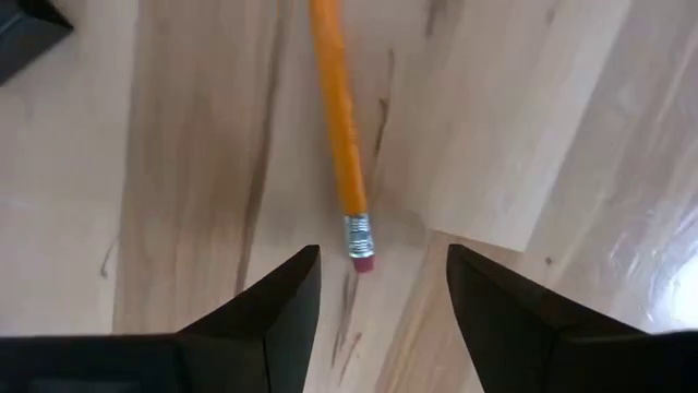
What's the distance to the spot at pixel (586, 57) from the camera position (centimeters)? Reply in plain English.
Answer:
9.9 centimeters, roughly.
Along the viewing direction, how far away is the orange pencil seen at (335, 109) (centimeters)? Reply in plain English.
Answer:
10.1 centimeters, roughly.
Compute the norm of the vector from the spot at pixel (563, 218) to the orange pencil seen at (335, 109). Answer in centimeters. Reply in plain English.
Answer:
It's about 7.9 centimeters.
Identify the one closer to the camera: the spot at pixel (241, 95) or the spot at pixel (269, 325). Reply in plain English.
Answer:
The spot at pixel (269, 325) is closer to the camera.
So how far away from us is the spot at pixel (23, 151) in this picture (centimeters)? Reply in plain English.
Answer:
10.7 centimeters from the camera.
Depth estimate for the spot at pixel (632, 277), please. Answer in centimeters. Reply in plain English.
Answer:
11.8 centimeters or so.
What is the Euclidean distance between the spot at pixel (632, 277) and the spot at pixel (241, 95) (centimeters)? Reply in plain English.
Answer:
Around 13.9 centimeters.
